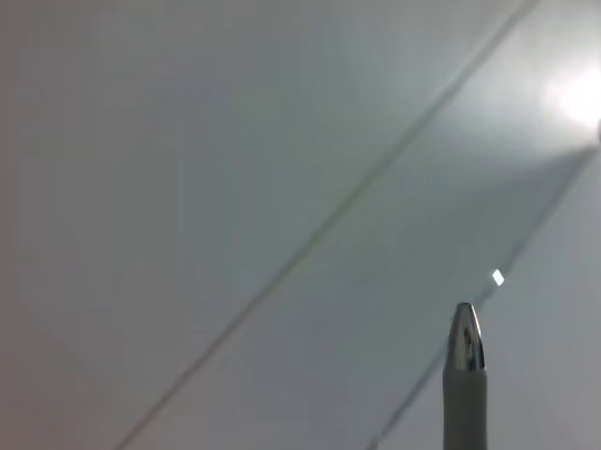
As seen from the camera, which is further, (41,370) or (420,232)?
(420,232)

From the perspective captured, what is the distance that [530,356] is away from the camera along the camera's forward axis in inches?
36.31

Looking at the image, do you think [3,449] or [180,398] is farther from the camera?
[180,398]

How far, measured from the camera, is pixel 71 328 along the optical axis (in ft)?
1.42

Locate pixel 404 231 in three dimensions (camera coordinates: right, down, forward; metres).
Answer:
(0.110, 0.007, 0.721)

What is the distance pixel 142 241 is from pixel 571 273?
0.73 metres

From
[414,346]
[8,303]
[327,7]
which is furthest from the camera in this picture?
[414,346]

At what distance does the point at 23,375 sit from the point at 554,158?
80.0cm

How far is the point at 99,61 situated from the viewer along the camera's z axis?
37.3 cm

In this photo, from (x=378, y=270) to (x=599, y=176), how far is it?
548mm

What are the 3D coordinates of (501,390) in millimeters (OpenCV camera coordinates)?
(263, 217, 900)

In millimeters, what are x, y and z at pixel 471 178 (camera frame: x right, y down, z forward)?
(200, -54, 797)

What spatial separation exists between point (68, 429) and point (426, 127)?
42.2cm

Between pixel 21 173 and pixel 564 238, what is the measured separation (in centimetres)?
85.1

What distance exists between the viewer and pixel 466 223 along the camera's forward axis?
0.84 metres

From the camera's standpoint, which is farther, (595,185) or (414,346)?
(595,185)

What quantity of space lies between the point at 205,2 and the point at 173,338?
0.24 meters

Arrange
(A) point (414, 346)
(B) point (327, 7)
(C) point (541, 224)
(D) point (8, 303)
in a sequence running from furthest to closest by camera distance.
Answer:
(C) point (541, 224) > (A) point (414, 346) > (B) point (327, 7) > (D) point (8, 303)

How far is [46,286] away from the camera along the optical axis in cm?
40.6

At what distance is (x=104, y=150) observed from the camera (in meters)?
0.40

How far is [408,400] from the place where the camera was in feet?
2.96

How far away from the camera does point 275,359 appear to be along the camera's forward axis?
62.8 centimetres

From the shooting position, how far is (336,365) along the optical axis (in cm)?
72.2
